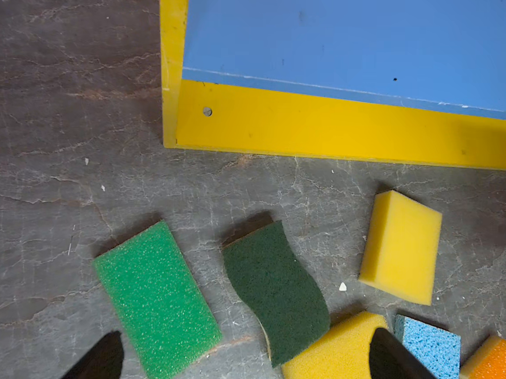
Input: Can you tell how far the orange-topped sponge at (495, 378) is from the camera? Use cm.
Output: 32.7 cm
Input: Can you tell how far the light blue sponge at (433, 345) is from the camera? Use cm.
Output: 32.4 cm
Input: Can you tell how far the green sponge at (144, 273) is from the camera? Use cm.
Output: 26.0 cm
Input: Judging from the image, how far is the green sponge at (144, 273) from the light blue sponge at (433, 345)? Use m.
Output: 0.312 m
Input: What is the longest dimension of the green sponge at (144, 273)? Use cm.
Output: 11.3 cm
